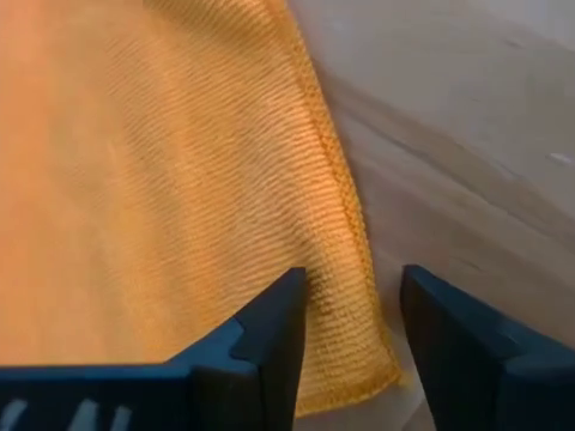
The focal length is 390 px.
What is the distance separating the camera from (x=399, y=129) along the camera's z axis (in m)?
0.107

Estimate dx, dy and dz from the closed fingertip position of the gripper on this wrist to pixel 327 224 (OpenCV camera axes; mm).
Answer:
(-8, -16, 0)

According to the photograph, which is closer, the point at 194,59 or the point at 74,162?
the point at 194,59

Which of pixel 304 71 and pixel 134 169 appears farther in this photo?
pixel 134 169

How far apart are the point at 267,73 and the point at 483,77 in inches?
2.42

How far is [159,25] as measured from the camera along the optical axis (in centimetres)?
13.7

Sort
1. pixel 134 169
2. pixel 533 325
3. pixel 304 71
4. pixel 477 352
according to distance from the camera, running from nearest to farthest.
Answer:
pixel 477 352
pixel 533 325
pixel 304 71
pixel 134 169

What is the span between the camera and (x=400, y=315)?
0.105m

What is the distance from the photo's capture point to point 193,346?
0.065 meters

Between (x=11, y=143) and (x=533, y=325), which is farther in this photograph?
(x=11, y=143)

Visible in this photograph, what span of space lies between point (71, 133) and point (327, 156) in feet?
0.343

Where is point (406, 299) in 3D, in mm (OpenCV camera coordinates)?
(31, 22, 99)

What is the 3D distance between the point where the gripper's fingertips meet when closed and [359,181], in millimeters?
29

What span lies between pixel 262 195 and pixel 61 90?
98mm

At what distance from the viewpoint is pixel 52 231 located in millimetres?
157

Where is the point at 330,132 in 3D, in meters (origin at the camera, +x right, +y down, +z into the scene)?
(0.012, -0.024, 0.111)

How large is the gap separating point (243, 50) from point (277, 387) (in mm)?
99

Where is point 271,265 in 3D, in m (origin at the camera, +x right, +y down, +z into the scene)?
(-0.004, 0.015, 0.116)

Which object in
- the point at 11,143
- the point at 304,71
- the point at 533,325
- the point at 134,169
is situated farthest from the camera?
the point at 11,143

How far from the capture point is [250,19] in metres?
0.118

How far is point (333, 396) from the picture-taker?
0.352 feet

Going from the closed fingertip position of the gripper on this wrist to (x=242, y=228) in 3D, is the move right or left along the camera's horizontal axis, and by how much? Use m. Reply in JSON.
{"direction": "left", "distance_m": 0.033}

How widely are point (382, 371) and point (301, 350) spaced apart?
0.092 ft

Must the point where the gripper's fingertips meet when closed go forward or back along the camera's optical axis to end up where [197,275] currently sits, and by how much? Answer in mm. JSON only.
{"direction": "forward", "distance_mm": 21}

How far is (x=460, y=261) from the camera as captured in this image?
10.0cm

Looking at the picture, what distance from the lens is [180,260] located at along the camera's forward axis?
13.2 cm

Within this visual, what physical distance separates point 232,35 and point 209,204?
54 mm
